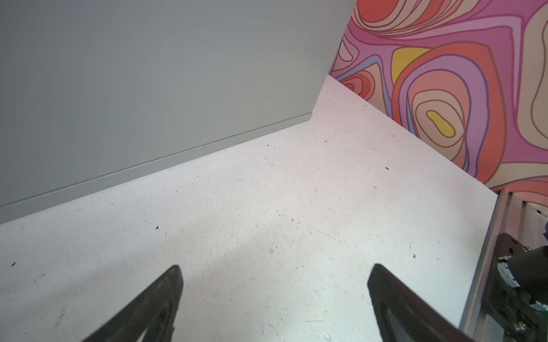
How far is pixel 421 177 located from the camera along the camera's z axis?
17.23 inches

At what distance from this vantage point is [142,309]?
68 millimetres

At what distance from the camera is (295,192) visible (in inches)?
12.56

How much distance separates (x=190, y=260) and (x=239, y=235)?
61 millimetres

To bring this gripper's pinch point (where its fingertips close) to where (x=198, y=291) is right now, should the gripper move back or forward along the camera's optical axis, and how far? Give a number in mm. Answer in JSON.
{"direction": "forward", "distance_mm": 107}

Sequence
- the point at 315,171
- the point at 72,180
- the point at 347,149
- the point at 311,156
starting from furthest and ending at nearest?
the point at 347,149 → the point at 311,156 → the point at 315,171 → the point at 72,180

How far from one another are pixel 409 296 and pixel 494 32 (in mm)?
671

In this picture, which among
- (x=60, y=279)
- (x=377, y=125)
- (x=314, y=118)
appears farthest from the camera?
(x=377, y=125)

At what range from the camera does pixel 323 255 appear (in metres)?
0.261

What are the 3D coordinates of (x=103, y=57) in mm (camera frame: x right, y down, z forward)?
(-150, -90, 166)

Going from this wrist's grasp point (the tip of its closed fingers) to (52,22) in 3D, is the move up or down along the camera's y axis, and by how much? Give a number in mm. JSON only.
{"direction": "up", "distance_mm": 148}

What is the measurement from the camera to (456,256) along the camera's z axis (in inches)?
12.44

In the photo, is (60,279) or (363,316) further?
(363,316)

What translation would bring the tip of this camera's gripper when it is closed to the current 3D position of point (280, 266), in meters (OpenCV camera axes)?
(0.007, 0.064, 0.144)

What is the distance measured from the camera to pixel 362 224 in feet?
1.018

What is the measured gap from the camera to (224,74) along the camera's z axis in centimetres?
25.0

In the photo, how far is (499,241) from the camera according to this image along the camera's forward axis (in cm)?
35.8

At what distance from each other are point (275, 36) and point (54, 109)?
0.810 ft

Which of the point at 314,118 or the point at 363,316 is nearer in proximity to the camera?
the point at 363,316

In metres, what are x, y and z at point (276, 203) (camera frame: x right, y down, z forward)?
(0.001, 0.052, 0.296)

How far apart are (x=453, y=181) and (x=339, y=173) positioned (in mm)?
313

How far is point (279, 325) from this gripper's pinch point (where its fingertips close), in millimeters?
149

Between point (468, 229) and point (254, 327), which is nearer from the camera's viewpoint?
point (254, 327)

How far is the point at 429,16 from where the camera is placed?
1.684 feet

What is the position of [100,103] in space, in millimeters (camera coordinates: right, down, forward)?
(-171, -58, 186)

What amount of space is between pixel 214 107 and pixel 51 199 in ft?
0.678

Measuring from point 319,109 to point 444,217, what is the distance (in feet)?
1.157
